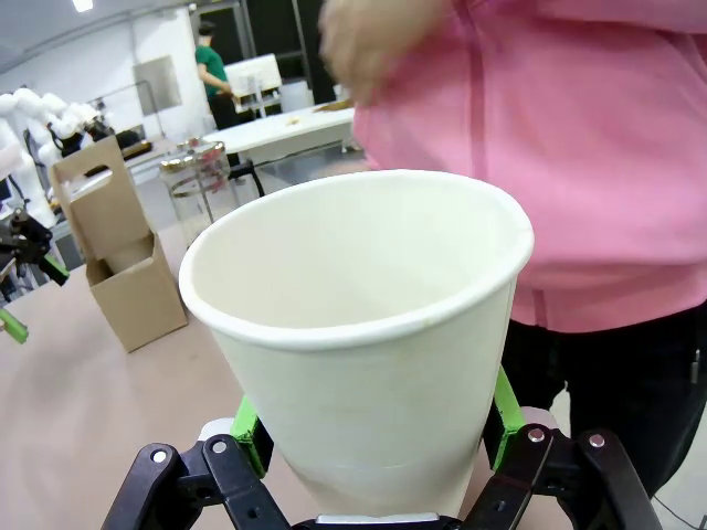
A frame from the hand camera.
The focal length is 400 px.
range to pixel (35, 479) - 10.0 inches
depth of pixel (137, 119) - 199.2 inches
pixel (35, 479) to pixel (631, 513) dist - 16.9 inches
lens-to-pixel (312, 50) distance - 233.9 inches
